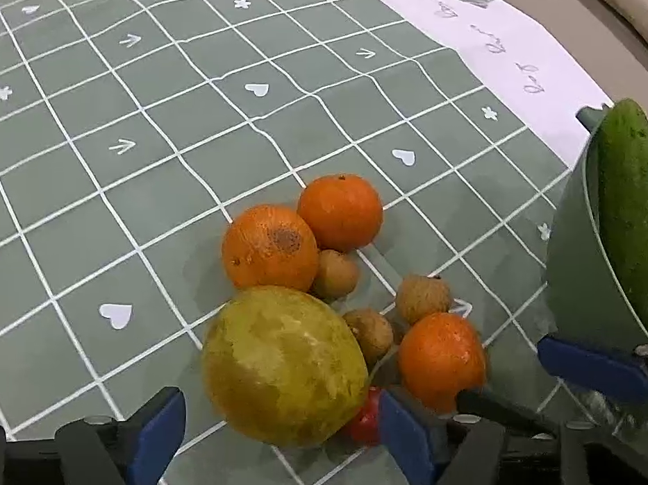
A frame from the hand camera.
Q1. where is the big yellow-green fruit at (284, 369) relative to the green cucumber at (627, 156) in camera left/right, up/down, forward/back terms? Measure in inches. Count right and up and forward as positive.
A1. (-7.4, -3.9, -1.9)

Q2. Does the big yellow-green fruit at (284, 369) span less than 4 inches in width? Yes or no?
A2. Yes

